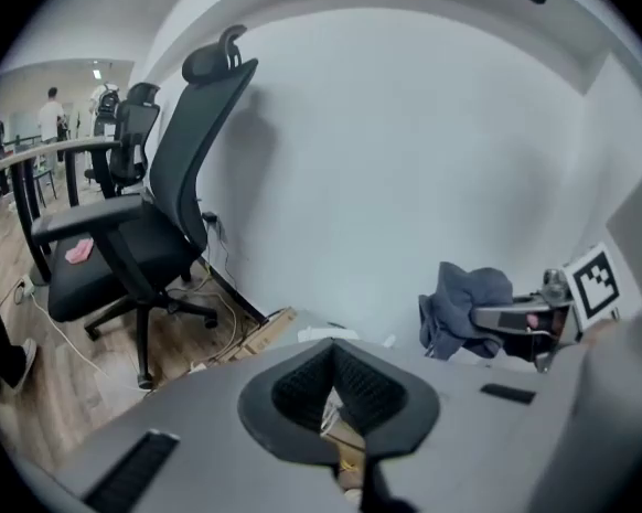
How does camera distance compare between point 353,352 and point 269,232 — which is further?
point 269,232

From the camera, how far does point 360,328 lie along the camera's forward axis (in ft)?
1.729

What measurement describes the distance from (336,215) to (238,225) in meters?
0.454

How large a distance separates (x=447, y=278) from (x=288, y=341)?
0.391 meters

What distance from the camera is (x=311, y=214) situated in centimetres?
49.2

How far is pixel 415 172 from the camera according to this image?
32.5 centimetres

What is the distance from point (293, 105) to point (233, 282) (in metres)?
0.834

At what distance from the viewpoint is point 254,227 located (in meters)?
0.632

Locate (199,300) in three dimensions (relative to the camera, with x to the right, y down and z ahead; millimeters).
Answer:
(-683, 245, 807)

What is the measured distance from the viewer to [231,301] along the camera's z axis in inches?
34.54

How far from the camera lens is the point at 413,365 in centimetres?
6.7

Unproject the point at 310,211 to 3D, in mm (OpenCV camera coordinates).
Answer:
(-32, -136, 490)

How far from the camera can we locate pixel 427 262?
37.0 centimetres

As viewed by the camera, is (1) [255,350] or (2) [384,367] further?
(1) [255,350]

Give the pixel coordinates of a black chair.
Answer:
(156,227)

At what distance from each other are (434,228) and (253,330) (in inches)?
34.40

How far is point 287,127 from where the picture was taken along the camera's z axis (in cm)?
43.9

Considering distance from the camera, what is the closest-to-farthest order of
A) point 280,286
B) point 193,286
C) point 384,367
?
1. point 384,367
2. point 280,286
3. point 193,286
